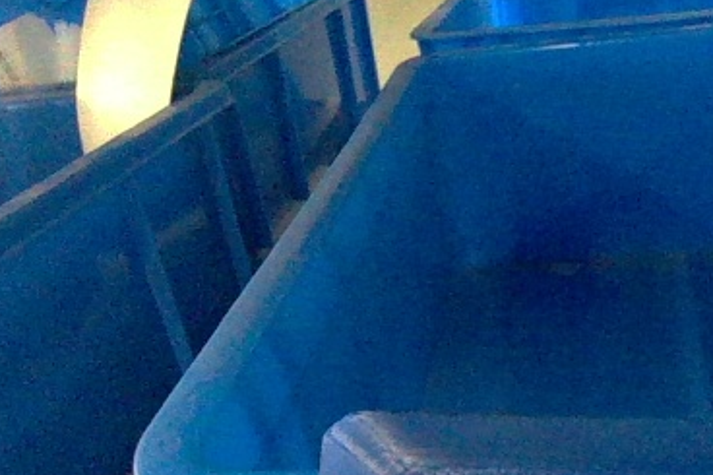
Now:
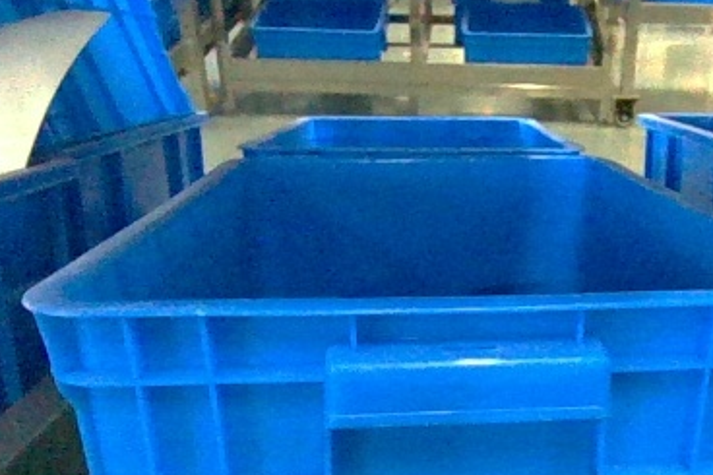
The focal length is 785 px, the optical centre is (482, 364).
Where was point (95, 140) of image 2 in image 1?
[247, 42]
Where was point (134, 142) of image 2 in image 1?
[293, 32]
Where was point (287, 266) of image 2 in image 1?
[482, 189]
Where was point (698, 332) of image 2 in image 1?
out of view
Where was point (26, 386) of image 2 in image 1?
hidden
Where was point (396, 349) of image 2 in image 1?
out of view
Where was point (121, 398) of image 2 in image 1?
out of view
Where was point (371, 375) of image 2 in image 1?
out of view
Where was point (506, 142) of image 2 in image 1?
out of view
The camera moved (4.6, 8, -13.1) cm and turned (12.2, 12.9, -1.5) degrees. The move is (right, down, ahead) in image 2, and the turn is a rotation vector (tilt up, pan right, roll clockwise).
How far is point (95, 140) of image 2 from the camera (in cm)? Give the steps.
Same point in image 1: (247, 42)
Lens distortion: small
Without the rotation = (247, 42) rotated by (-12.2, -12.9, 1.5) degrees = (67, 196)
Parallax in y = 196 − 140 = 56 px
Pixels from centre = 196 − 364 = -168 px
Depth = (focal length × move down − pixels from centre × move ahead) / parallax = (785 × 8 − (-168) × (-13.1)) / 56 = (6280 − 2200.8) / 56 = 4079.2 / 56 = 72.8 cm
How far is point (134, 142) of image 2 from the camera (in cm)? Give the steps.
Same point in image 1: (293, 32)
Lens distortion: small
Without the rotation = (293, 32) rotated by (-12.2, -12.9, 1.5) degrees = (119, 191)
Parallax in y = 191 − 142 = 49 px
Pixels from centre = 191 − 364 = -173 px
Depth = (focal length × move down − pixels from centre × move ahead) / parallax = (785 × 8 − (-173) × (-13.1)) / 49 = (6280 − 2266.3) / 49 = 4013.7 / 49 = 81.9 cm
